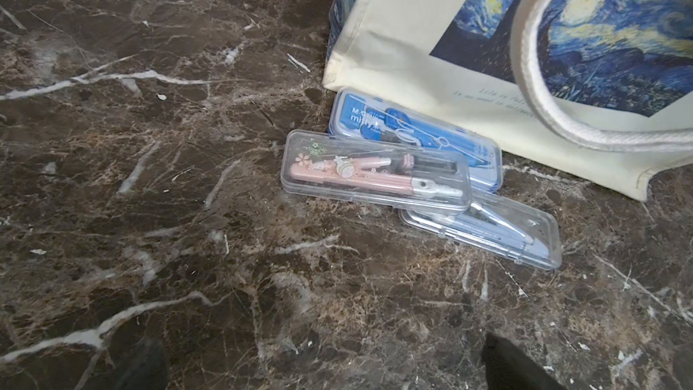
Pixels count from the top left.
(1) is the canvas bag at x=659, y=35 more right than the gripper fingers
True or false?
Solution: true
(2) Operator here: in the gripper camera, should I jog up or down to aim at the canvas bag at x=659, y=35?
Solution: up
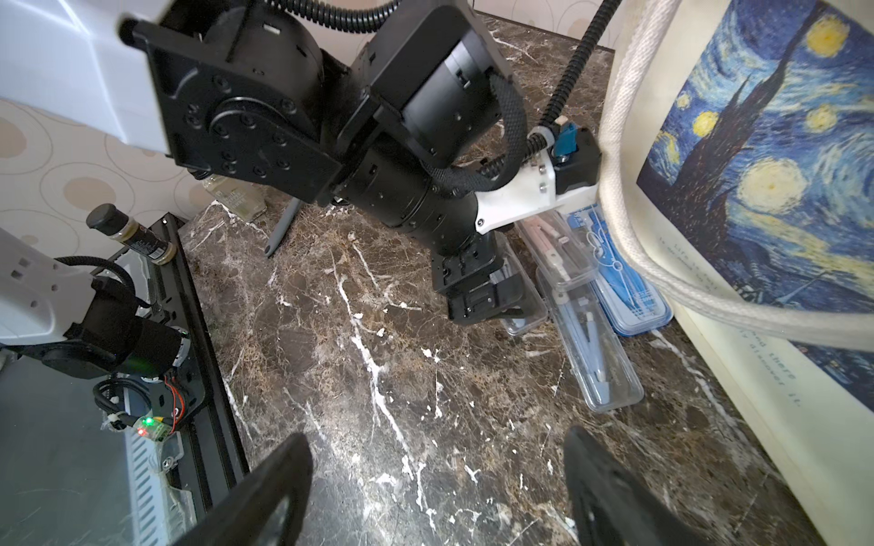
(3) is the blue-lidded case at x=638, y=311 more right than the gripper fingers
True or false?
Solution: true
